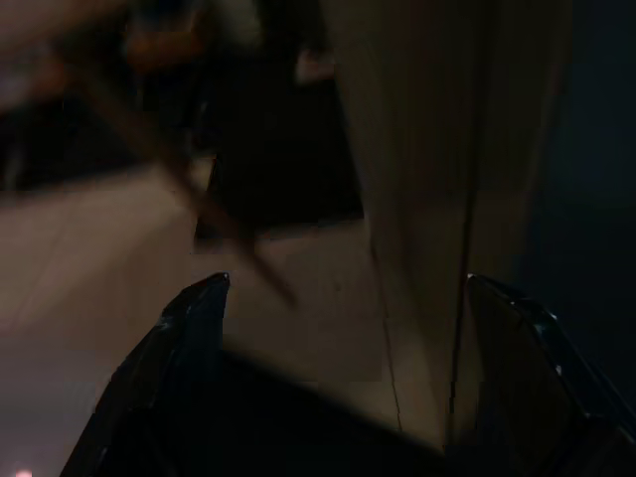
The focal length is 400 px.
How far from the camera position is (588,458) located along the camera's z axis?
63 mm

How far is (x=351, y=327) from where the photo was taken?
0.884 metres

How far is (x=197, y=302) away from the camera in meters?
0.072

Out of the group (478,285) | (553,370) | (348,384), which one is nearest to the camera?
(553,370)

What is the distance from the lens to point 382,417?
76.9 centimetres

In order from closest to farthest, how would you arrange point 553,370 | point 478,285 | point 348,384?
point 553,370, point 478,285, point 348,384

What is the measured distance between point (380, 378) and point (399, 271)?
0.228 meters

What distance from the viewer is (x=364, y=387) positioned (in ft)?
2.645

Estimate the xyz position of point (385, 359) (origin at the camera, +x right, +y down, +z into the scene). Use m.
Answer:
(0.136, 0.249, 0.826)

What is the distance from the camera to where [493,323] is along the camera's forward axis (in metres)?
0.096

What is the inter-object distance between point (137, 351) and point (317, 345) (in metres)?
0.833

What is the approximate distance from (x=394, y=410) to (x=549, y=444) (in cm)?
76.9

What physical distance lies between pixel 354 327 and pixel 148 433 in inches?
33.11

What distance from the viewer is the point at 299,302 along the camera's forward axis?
3.153 feet

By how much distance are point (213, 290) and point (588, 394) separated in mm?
67

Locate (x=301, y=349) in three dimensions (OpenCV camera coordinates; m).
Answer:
(-0.041, 0.244, 0.881)

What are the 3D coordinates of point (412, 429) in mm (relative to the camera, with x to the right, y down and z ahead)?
(176, 359, 743)

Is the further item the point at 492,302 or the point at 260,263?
the point at 260,263

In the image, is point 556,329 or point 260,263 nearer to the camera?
point 556,329

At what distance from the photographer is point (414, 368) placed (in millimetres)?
801

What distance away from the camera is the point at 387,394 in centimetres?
78.9

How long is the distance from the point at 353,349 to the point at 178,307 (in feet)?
2.653
